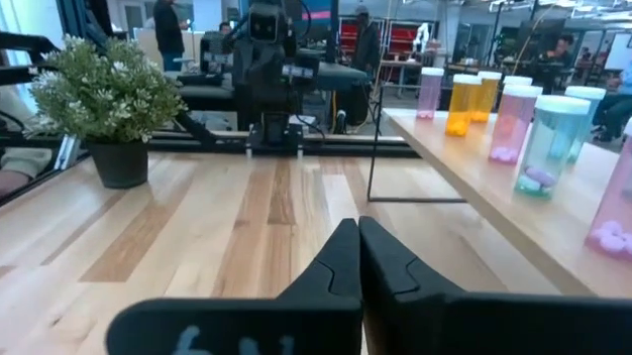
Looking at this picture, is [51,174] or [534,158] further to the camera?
[51,174]

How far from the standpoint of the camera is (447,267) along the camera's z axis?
373 millimetres

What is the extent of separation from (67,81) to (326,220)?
0.392 metres

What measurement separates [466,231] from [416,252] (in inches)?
4.03

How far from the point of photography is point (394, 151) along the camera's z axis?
72.9 centimetres

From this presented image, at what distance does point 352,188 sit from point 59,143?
1.981ft

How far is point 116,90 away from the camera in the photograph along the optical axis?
1.486 ft

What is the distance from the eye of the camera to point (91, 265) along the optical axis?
0.349 meters

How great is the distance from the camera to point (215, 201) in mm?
498

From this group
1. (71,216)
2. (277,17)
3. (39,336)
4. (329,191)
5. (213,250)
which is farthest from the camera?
(329,191)

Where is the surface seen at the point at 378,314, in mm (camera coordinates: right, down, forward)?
(14, 31, 73)

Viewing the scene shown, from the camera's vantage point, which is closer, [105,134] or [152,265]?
[152,265]

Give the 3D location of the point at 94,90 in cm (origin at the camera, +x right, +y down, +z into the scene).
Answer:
(-29.7, -11.7, 44.3)

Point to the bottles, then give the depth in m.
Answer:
(545, 136), 0.195 m

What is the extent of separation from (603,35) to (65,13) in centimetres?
400.7

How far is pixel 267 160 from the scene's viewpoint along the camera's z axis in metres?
0.674

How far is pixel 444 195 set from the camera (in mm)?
556

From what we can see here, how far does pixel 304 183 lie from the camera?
0.578 metres
